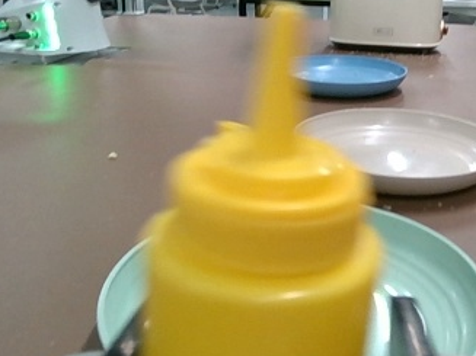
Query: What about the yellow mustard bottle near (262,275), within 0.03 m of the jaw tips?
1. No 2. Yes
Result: 1
